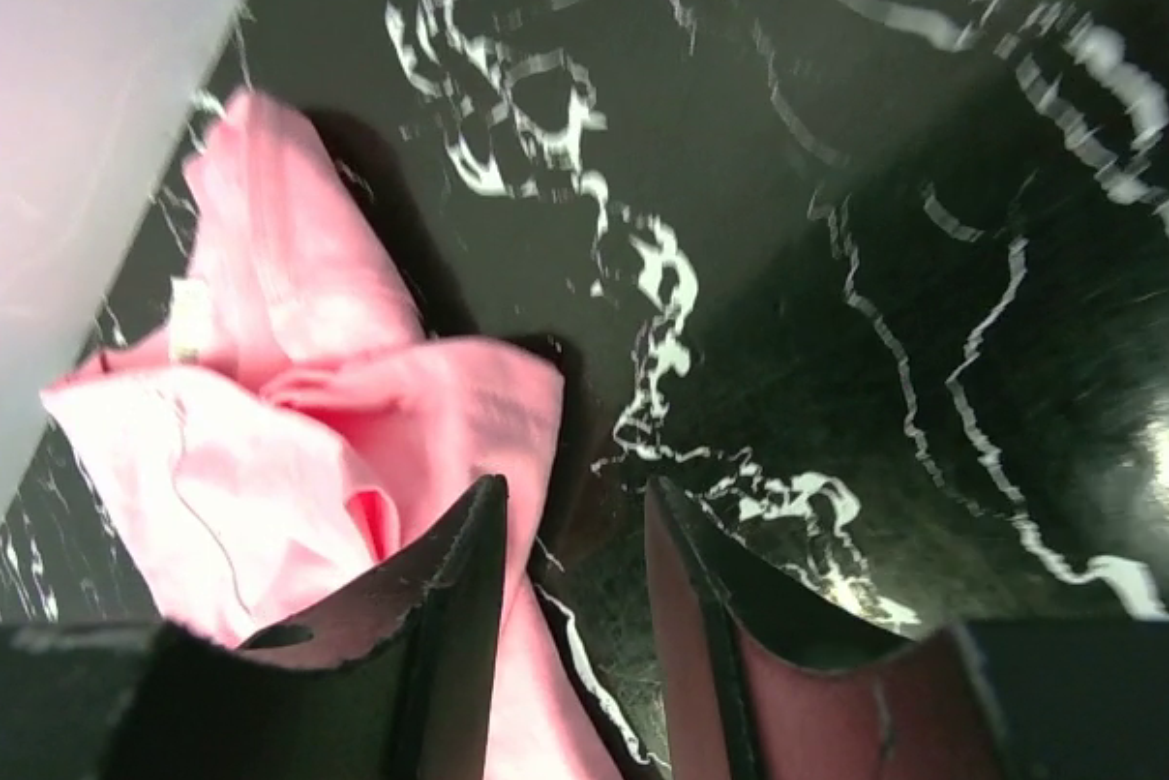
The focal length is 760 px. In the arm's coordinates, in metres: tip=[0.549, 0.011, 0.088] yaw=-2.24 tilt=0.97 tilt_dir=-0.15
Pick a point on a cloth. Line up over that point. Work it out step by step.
Cloth: at (262, 465)
Where the gripper would land: (721, 454)
Offset right in the image ≈ -0.165 m
Offset up in the image ≈ -0.013 m
Image right, in the arm's axes = (cos(yaw), sin(yaw)) = (cos(-2.24), sin(-2.24)) = (-0.620, -0.784)
Image up, in the arm's axes = (-sin(yaw), cos(yaw)) = (0.784, -0.620)
Move = offset right × image right + offset up × image up = -0.165 × (-0.620, -0.784) + (-0.013) × (0.784, -0.620) = (0.092, 0.137) m
Goal = tip + move = (0.549, 0.011) + (0.092, 0.137) = (0.641, 0.148) m
Distance to move = √(0.092² + 0.137²) = 0.165 m
Lined up already (within 0.02 m)? 0.165 ≥ 0.02, so no
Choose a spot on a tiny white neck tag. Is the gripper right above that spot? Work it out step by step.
Tiny white neck tag: at (190, 331)
Where the gripper would land: (721, 454)
Offset right in the image ≈ -0.249 m
Offset up in the image ≈ 0.036 m
Image right, in the arm's axes = (cos(yaw), sin(yaw)) = (cos(-2.24), sin(-2.24)) = (-0.620, -0.784)
Image up, in the arm's axes = (-sin(yaw), cos(yaw)) = (0.784, -0.620)
Move = offset right × image right + offset up × image up = -0.249 × (-0.620, -0.784) + 0.036 × (0.784, -0.620) = (0.183, 0.173) m
Goal = tip + move = (0.549, 0.011) + (0.183, 0.173) = (0.732, 0.184) m
Distance to move = √(0.183² + 0.173²) = 0.252 m
Lined up (within 0.02 m)? 0.252 ≥ 0.02, so no
